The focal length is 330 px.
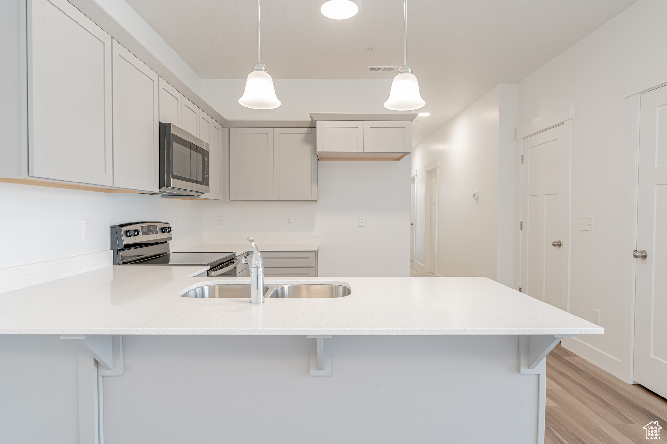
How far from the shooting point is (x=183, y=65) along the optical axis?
10.8ft

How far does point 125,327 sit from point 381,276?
116 inches

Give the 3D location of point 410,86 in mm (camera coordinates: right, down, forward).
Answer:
(364, -641, 1561)

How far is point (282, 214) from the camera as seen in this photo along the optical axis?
3.78m

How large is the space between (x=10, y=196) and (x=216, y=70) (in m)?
2.47

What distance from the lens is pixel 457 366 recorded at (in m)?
1.30

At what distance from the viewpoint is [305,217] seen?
3781 mm

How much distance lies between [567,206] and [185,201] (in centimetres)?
368

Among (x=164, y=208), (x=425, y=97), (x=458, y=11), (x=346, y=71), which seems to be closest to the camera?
(x=458, y=11)

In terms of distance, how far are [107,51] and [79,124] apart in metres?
0.46

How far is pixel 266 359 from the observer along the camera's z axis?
128cm

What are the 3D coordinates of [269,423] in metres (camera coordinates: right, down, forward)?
(-0.25, 0.78, 1.28)

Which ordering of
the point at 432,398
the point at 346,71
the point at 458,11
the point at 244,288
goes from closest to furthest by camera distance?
the point at 432,398 < the point at 244,288 < the point at 458,11 < the point at 346,71

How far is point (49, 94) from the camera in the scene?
1.36 m

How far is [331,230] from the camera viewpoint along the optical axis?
3783 millimetres

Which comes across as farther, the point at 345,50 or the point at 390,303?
the point at 345,50

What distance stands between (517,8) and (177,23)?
2593mm

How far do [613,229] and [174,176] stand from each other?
3.33 metres

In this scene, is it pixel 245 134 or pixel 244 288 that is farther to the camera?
pixel 245 134

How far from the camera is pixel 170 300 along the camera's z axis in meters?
1.34

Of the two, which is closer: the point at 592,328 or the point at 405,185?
the point at 592,328

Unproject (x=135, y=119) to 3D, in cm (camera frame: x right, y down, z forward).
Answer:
(-117, -61, 196)

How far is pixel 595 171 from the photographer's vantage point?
9.03ft
